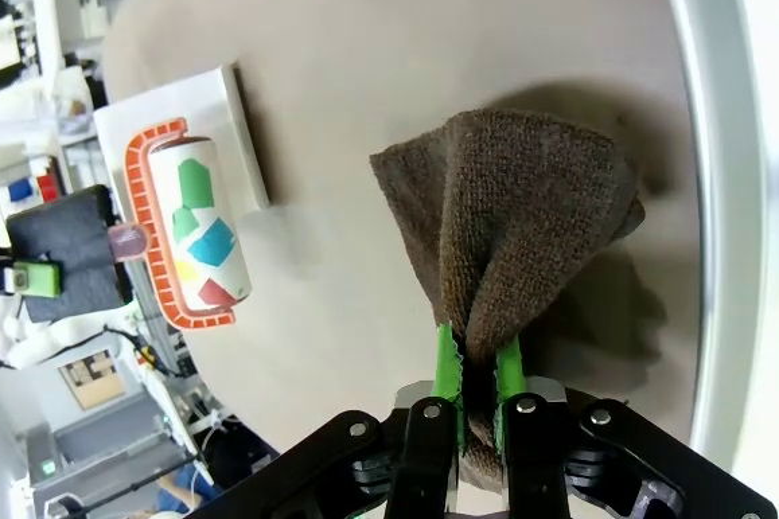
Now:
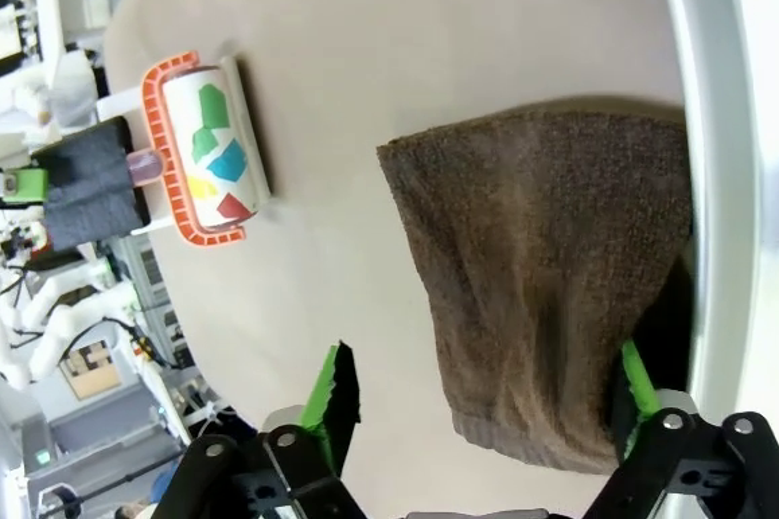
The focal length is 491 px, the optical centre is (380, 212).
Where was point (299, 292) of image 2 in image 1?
[302, 299]
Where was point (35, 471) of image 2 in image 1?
[41, 481]
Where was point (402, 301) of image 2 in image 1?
[406, 307]
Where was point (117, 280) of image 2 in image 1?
hidden
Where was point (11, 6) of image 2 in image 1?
[9, 16]
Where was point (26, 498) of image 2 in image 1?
[32, 508]
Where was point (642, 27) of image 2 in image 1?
[643, 26]
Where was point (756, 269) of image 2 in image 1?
[763, 267]
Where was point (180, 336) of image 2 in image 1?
[183, 345]
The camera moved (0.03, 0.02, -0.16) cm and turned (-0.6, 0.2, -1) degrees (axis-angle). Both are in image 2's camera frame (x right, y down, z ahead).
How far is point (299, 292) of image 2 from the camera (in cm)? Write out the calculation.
In image 1: (302, 299)
Lens distortion: small
Without the rotation = (302, 299) rotated by (0.6, -0.2, 1) degrees = (299, 292)
Parallax in x = 299 - 299 = 0 px, too small to triangulate
Depth: about 36.8 cm
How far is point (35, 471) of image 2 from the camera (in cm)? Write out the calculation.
In image 1: (41, 481)
Lens distortion: too large to triangulate
Depth: about 400.0 cm
